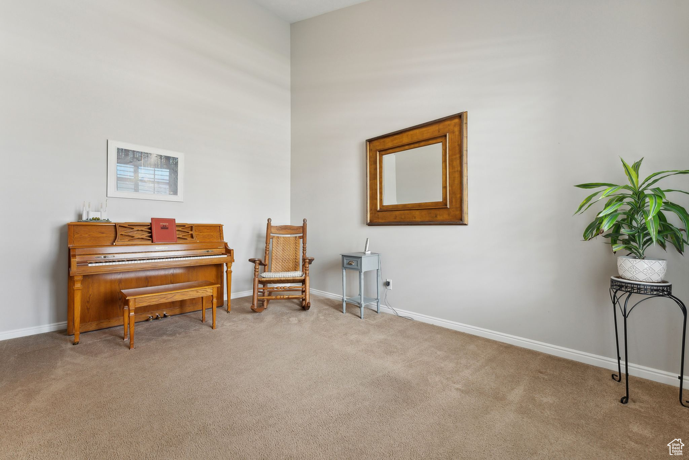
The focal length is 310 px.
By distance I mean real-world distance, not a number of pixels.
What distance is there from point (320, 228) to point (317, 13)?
123 inches

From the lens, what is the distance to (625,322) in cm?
173

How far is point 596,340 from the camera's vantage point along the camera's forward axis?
2248 millimetres

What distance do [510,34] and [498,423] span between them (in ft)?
9.82

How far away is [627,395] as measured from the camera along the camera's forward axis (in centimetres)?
176

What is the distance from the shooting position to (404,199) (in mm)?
3488

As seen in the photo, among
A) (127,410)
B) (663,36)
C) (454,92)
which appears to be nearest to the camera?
(127,410)

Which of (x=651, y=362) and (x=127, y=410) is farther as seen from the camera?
(x=651, y=362)

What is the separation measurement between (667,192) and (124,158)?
4.72m

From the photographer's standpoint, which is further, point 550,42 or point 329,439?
point 550,42

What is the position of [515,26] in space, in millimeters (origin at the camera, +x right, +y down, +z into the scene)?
(1478, -1759, 2646)

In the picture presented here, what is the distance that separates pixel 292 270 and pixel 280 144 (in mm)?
1991

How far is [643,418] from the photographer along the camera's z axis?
1.62 metres

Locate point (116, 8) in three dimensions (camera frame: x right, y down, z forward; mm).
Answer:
(-2434, -2366, 3273)

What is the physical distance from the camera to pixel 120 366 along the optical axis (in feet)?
7.21

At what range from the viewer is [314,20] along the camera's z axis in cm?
457

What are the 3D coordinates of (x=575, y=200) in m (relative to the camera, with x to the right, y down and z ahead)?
(1.75, -0.22, 2.32)

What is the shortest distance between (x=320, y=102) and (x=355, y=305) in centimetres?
292

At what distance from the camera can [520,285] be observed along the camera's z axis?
2629mm

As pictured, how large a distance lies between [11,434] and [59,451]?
13.2 inches

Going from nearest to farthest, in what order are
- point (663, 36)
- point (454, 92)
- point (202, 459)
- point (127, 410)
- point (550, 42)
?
1. point (202, 459)
2. point (127, 410)
3. point (663, 36)
4. point (550, 42)
5. point (454, 92)

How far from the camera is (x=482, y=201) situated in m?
2.86

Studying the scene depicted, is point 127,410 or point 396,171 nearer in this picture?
point 127,410
